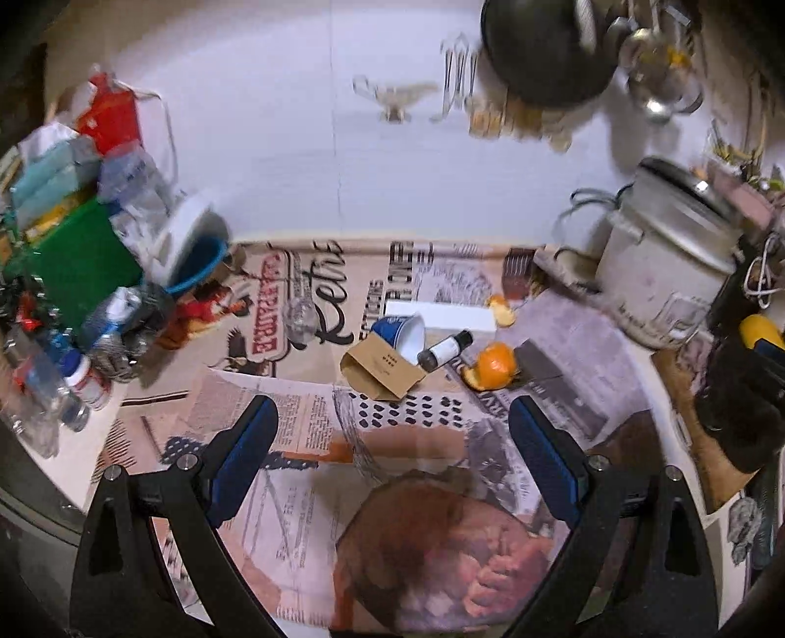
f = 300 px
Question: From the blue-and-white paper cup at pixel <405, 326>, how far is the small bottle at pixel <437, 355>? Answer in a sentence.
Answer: It's about 5.3 centimeters.

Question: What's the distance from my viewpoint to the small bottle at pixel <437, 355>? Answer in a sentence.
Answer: I'd estimate 36.6 centimeters.

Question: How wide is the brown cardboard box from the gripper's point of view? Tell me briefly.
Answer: About 7.6 centimeters across.

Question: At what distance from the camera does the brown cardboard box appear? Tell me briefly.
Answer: About 31.0 centimeters from the camera.

